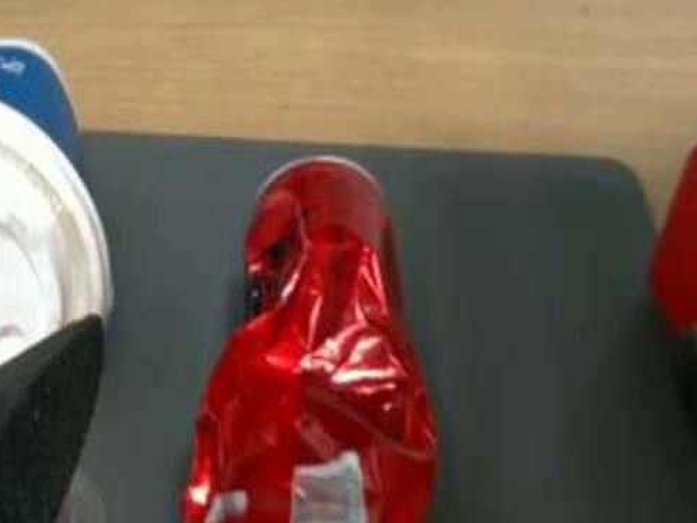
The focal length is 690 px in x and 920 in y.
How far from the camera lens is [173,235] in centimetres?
31.1

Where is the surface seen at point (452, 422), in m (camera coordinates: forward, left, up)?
(0.249, -0.037, -0.044)

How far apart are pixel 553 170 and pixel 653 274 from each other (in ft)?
0.257

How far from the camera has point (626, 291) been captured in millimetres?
292

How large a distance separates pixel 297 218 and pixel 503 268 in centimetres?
10.8

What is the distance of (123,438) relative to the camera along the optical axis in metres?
0.242

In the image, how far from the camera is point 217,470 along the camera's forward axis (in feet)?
0.599

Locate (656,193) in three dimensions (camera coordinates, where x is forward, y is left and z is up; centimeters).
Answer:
(33.6, -14.6, 2.4)

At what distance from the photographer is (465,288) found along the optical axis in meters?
0.292

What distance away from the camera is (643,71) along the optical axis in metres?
0.407

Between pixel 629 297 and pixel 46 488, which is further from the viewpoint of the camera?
pixel 629 297

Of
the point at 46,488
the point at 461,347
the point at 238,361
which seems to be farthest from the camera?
the point at 461,347

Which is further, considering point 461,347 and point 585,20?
point 585,20

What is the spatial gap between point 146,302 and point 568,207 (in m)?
0.194

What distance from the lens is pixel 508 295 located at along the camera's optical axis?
0.952 ft

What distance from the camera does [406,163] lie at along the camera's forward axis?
13.63 inches

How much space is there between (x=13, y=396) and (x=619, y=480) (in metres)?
0.203

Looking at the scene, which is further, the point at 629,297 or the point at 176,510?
the point at 629,297

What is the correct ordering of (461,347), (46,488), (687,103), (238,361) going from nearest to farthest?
(46,488) < (238,361) < (461,347) < (687,103)

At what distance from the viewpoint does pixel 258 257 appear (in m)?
0.239

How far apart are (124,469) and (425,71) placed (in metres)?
0.249

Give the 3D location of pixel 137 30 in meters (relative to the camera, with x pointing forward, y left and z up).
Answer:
(0.432, 0.133, 0.108)

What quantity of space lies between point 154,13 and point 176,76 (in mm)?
67
